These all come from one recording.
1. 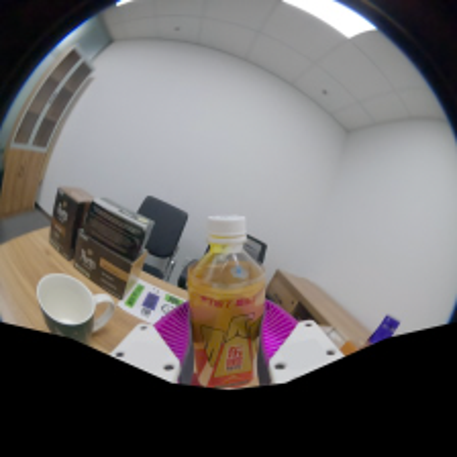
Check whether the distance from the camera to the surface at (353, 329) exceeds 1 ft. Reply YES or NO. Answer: YES
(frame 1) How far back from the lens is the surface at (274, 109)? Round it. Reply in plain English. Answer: Approximately 5 ft.
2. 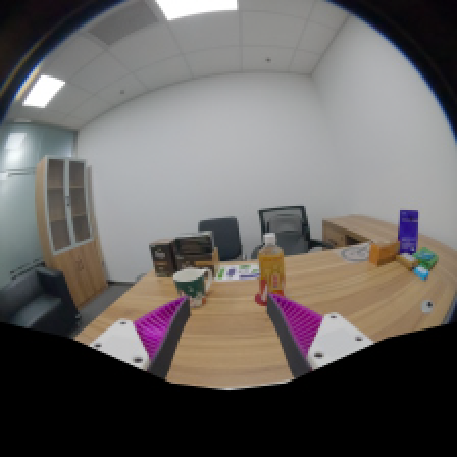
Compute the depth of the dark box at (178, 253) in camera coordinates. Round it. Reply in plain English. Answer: About 2 ft.
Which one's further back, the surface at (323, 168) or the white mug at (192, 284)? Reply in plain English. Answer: It would be the surface at (323, 168).
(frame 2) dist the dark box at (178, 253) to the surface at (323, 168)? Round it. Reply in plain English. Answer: 6 ft
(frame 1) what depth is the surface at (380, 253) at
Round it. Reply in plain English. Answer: 3 ft, roughly.
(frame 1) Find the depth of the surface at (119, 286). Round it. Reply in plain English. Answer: Depth: 1 ft.
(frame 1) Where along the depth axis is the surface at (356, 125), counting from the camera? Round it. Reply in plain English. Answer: It's 5 ft away.
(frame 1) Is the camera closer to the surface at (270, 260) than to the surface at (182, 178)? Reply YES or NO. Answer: NO
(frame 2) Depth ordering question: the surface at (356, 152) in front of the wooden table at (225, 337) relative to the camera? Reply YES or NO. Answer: NO
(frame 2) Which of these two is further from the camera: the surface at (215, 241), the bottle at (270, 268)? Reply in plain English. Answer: The surface at (215, 241) is further away.
